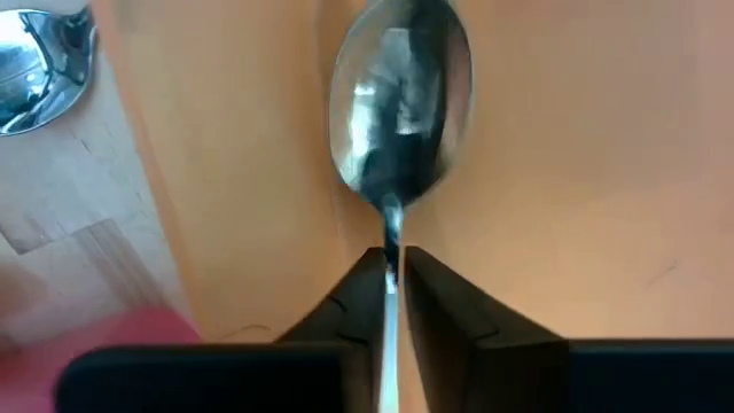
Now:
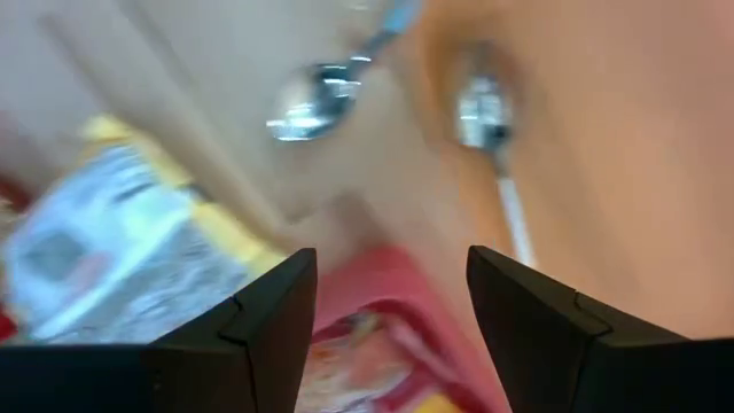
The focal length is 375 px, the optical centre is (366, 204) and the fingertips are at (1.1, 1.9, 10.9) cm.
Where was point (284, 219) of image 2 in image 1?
[7, 244]
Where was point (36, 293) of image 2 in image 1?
out of view
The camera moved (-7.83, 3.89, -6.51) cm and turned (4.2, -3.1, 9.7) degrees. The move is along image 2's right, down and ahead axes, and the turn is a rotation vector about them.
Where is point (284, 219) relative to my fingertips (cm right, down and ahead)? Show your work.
In image 1: (7, 244)
Lens distortion: small
Without the rotation = (7, 244) rotated by (-4.2, 3.1, -9.7) degrees = (52, 326)
Disparity in x = 52 - 284 = -232 px
Pixels from centre = 52 - 366 = -314 px
Depth = (focal length * move right - pixels from centre * move ahead) / disparity = (375 * (-7.83) - (-314) * (-6.51)) / (-232) = (-2936.25 - 2044.14) / (-232) = -4980.39 / (-232) = 21.5 cm
Right of the camera = (x - centre x) * depth / focal length = (284 - 366) * 21.5 / 375 = -4.7 cm
Down from the camera = (y - centre y) * depth / focal length = (219 - 204) * 21.5 / 375 = 0.9 cm
Offset = (right, down, depth) - fingertips = (-4.7, 0.9, 21.5) - (1.1, 1.9, 10.9) = (-5.8, -1.0, 10.6) cm
Between the fingers? no
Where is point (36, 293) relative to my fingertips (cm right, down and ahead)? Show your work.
In image 1: out of view, so can't triangulate
Depth by eye ~ 18.2 cm
Right of the camera ~ -16.3 cm
Down from the camera ~ 4.4 cm
Offset = (right, down, depth) - fingertips = (-16.3, 4.4, 18.2) - (1.1, 1.9, 10.9) = (-17.4, 2.5, 7.3) cm
Between the fingers? no
